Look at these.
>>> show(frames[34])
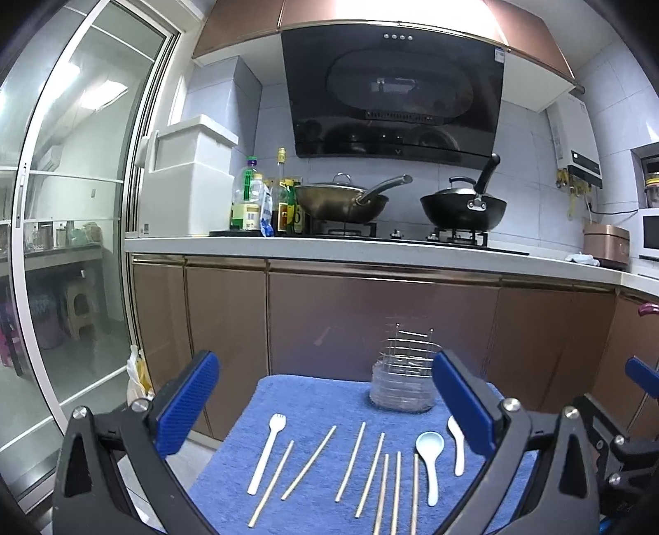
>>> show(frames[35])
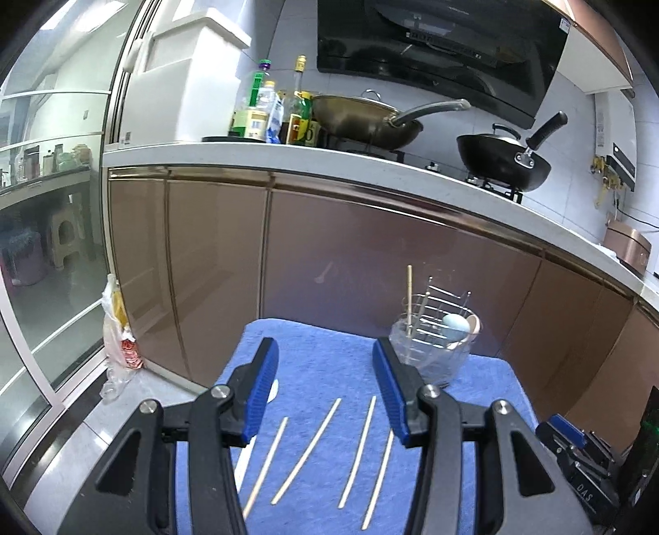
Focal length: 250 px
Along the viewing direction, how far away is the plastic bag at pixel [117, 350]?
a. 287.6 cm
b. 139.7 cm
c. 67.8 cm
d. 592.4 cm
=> c. 67.8 cm
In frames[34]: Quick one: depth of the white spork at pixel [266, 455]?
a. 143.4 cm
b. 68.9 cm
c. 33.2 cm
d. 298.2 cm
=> c. 33.2 cm
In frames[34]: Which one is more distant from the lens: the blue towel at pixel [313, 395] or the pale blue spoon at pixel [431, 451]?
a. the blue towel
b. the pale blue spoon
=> a. the blue towel
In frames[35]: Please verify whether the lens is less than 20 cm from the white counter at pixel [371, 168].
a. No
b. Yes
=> a. No
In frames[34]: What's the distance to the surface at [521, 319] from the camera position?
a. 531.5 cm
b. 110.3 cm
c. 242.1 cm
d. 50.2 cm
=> d. 50.2 cm
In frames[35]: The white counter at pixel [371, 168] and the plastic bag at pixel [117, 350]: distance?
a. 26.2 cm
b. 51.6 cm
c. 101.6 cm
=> c. 101.6 cm
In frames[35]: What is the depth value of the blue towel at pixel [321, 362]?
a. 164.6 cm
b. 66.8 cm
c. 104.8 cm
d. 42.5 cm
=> d. 42.5 cm
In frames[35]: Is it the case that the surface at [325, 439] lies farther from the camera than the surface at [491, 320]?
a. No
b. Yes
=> a. No
